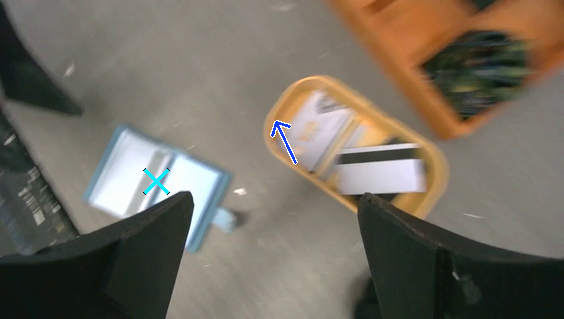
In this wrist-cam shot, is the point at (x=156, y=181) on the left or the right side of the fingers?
left

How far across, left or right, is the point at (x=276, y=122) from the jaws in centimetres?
0.1 cm right

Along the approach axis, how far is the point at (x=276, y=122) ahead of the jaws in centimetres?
16.8 cm

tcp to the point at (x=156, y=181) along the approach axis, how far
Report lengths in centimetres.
11.9 cm

